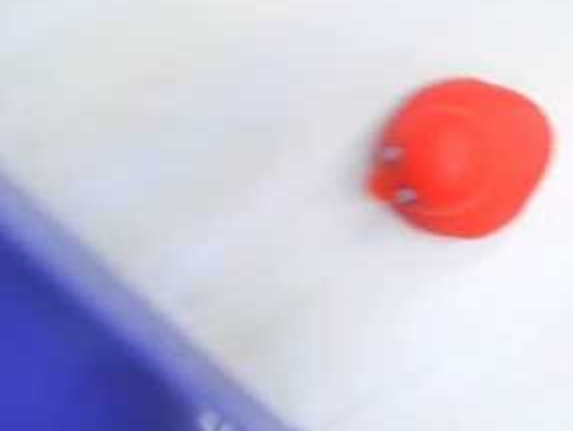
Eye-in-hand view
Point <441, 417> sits 22.0 centimeters from the camera.
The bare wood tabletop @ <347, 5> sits 24.1 centimeters from the camera.
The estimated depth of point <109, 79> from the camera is 23.6 centimeters.
